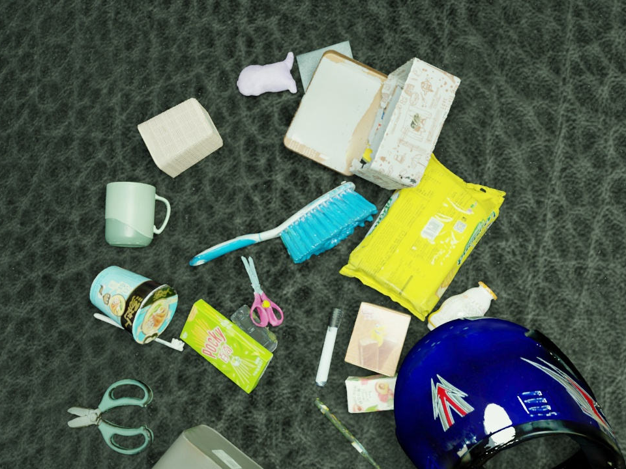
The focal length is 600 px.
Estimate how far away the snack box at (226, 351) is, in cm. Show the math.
Opposite edges: (188, 315), (263, 374)
True size ~ 15.9 cm
Apparent size = sqrt((263 - 188)**2 + (374 - 315)**2) = 95 px
Distance = focal length * true size / apparent size = 600 * 15.9 / 95 = 100.4 cm
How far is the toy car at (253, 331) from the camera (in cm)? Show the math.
Opposite edges: (236, 310), (275, 349)
True size ~ 9.3 cm
Apparent size = sqrt((275 - 236)**2 + (349 - 310)**2) = 55 px
Distance = focal length * true size / apparent size = 600 * 9.3 / 55 = 101.5 cm
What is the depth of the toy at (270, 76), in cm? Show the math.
Opposite edges: (236, 84), (296, 84)
True size ~ 10.5 cm
Apparent size = 296 - 236 = 60 px
Distance = focal length * true size / apparent size = 600 * 10.5 / 60 = 105.0 cm
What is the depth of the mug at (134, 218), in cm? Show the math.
Opposite edges: (104, 213), (170, 213)
True size ~ 11.7 cm
Apparent size = 170 - 104 = 66 px
Distance = focal length * true size / apparent size = 600 * 11.7 / 66 = 106.4 cm
